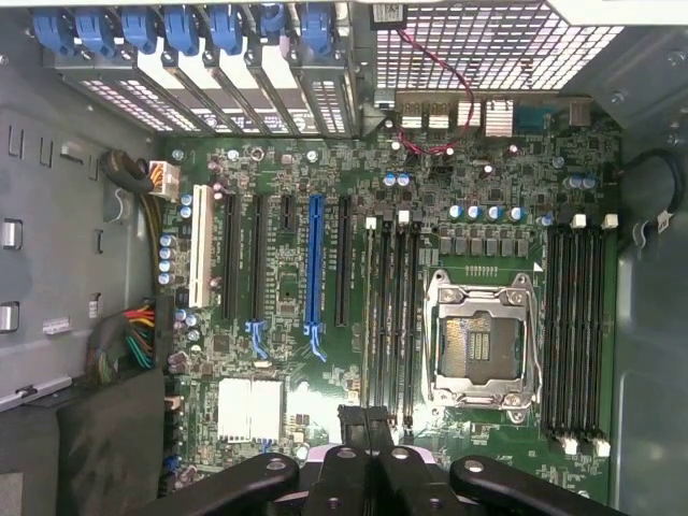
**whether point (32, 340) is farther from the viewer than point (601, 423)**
No

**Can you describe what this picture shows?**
A dark gripper reaches over a green motherboard with expansion slots, memory slots and a metal-framed processor socket inside an open grey computer case.

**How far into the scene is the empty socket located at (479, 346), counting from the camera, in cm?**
29.0 cm

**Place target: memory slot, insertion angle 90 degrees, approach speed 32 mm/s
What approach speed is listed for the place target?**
32 mm/s

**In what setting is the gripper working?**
Inside an open computer case

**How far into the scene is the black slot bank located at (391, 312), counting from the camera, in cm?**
29.7 cm

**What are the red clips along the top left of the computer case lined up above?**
The clips at the top left are blue, not red, and they line up above the expansion slot covers.

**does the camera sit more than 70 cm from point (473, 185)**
No

